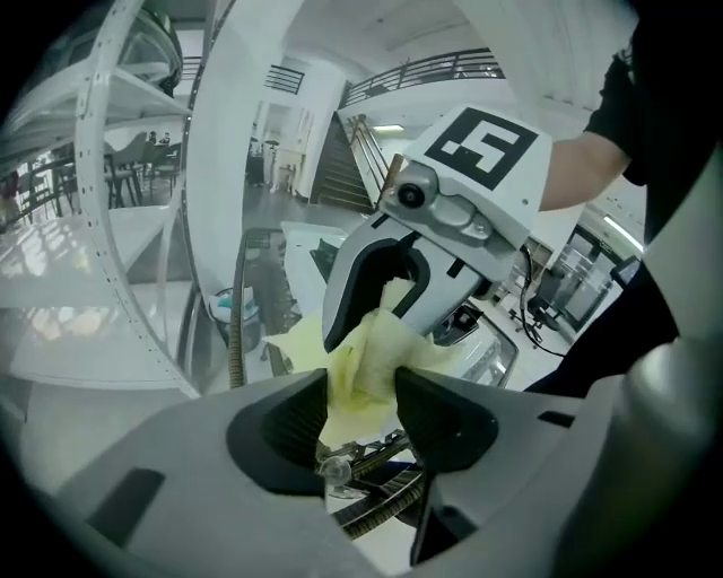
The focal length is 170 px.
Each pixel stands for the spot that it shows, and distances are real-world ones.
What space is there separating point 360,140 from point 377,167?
1201 millimetres

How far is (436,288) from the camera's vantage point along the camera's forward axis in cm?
11.0

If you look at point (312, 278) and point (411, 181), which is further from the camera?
point (312, 278)

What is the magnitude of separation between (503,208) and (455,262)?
0.047 meters

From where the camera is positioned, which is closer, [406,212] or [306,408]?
[306,408]

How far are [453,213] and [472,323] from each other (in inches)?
8.14

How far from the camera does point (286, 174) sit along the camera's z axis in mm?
2630

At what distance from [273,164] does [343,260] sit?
3.452 m

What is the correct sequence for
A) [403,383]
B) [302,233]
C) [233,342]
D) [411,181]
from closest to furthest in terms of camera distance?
[403,383], [411,181], [233,342], [302,233]

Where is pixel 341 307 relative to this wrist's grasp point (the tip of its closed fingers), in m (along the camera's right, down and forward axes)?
(-0.023, -0.036, 0.018)

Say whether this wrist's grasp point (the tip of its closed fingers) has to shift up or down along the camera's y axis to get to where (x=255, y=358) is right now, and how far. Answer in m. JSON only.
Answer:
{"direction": "down", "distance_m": 0.034}

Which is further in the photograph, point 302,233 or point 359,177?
point 359,177

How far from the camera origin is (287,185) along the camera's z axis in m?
2.751

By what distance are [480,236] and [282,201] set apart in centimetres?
295.4

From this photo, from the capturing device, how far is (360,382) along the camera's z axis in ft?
0.291

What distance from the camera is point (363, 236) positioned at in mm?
134

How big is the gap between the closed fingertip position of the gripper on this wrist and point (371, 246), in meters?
0.086

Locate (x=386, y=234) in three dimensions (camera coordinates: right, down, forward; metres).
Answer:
(0.020, -0.040, 0.129)

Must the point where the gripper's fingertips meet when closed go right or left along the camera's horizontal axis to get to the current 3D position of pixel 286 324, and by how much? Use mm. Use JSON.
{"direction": "left", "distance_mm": 117}

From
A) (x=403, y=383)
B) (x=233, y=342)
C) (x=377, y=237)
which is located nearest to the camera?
(x=403, y=383)

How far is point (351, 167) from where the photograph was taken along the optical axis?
11.028ft

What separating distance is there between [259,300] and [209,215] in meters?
0.600

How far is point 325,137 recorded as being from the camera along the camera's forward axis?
6.465 ft

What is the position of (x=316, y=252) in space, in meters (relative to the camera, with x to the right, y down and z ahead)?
(-0.067, -0.050, 0.252)

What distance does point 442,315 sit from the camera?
10.7 cm

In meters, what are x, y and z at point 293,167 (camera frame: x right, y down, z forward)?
(-1.184, -2.051, 2.513)

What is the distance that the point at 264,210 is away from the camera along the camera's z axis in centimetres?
202.5
